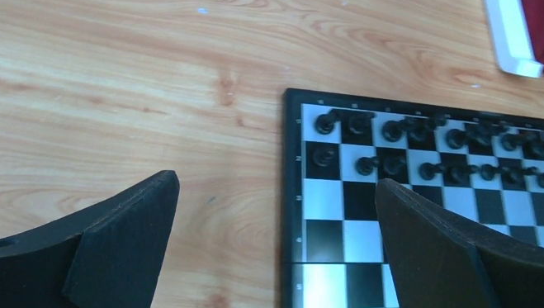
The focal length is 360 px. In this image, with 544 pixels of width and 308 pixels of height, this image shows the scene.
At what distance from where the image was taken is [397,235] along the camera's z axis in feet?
0.399

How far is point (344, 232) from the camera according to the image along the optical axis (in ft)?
0.915

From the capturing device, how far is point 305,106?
300mm

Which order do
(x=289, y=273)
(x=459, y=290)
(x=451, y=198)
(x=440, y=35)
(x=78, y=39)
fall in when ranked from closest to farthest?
(x=459, y=290)
(x=289, y=273)
(x=78, y=39)
(x=451, y=198)
(x=440, y=35)

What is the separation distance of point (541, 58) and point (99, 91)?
17.65 inches

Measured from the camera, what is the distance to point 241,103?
1.000 feet

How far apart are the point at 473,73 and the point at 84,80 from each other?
0.376 meters

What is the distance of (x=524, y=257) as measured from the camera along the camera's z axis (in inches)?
2.70

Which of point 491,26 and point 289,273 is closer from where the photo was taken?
point 289,273

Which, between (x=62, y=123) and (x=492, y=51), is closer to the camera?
(x=62, y=123)

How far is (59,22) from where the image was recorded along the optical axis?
0.942 ft

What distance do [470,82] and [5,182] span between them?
42.5cm

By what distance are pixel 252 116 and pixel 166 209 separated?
17.7cm

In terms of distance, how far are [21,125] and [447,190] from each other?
0.343m

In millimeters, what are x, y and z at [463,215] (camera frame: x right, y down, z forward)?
(165, 53, 306)

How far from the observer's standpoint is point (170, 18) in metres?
0.310

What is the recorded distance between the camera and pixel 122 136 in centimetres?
27.6

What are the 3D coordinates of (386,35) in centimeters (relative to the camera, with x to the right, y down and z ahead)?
(11.8, -12.2, 35.9)

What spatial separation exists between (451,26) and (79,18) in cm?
37.1

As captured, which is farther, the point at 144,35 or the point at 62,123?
the point at 144,35

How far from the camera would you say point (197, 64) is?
30.5 cm

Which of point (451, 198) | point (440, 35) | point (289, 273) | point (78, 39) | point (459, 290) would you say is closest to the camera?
point (459, 290)

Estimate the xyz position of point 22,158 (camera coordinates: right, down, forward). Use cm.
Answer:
(-17.9, 0.3, 25.6)
